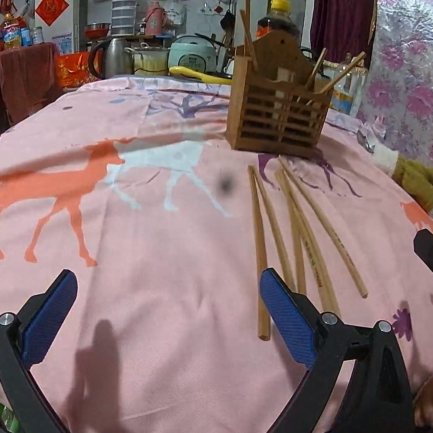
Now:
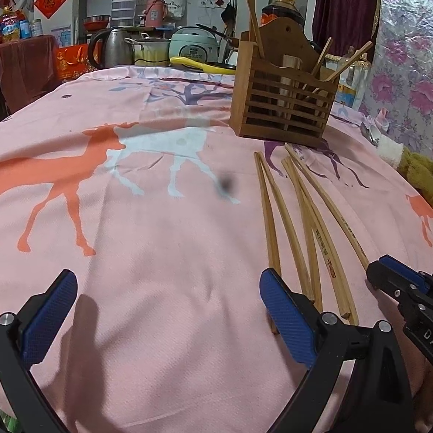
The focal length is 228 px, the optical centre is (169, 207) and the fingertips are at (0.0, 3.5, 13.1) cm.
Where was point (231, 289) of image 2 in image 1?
[221, 297]
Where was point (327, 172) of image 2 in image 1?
[320, 182]
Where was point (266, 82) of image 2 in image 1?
[261, 96]
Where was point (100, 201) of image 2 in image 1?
[101, 215]
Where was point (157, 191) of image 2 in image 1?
[154, 206]
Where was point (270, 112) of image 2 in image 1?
[264, 125]
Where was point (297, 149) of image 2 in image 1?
[290, 161]
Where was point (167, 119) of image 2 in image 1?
[165, 134]
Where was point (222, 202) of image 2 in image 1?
[215, 215]
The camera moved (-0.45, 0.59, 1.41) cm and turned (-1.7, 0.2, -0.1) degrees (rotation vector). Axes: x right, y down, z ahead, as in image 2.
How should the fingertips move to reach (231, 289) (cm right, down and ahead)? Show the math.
Same point in image 1: (221, 297)
Lens distortion: too large to triangulate
Depth ≈ 13.2 cm
Right of the camera ≈ 3.9 cm
Down from the camera ≈ 5.1 cm
Offset = (right, down, depth) - fingertips = (3.9, 5.1, 13.2) - (0.0, 3.5, 13.1) = (3.9, 1.6, 0.1) cm
Between the fingers? maybe
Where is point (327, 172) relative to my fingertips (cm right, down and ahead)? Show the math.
Same point in image 1: (320, 182)
Lens distortion: too large to triangulate
Depth ≈ 25.3 cm
Right of the camera ≈ 21.6 cm
Down from the camera ≈ -4.8 cm
Offset = (right, down, depth) - fingertips = (21.6, -4.8, 25.3) - (0.0, 3.5, 13.1) = (21.6, -8.3, 12.2) cm
Between the fingers? no
